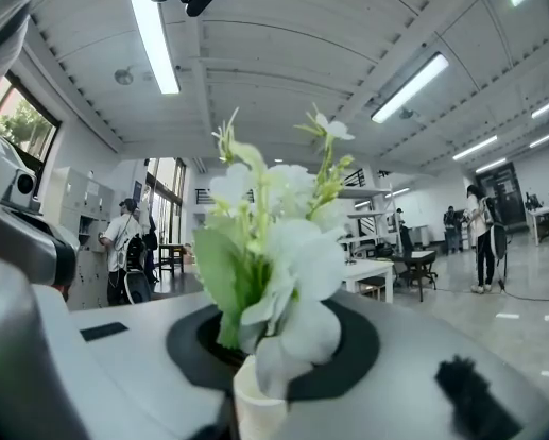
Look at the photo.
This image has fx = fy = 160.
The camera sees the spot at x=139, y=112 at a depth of 1.66 meters.
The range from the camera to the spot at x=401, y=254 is 2.38 meters.
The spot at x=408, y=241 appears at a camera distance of 2.82 meters.
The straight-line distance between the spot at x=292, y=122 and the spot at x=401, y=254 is 2.96 meters.
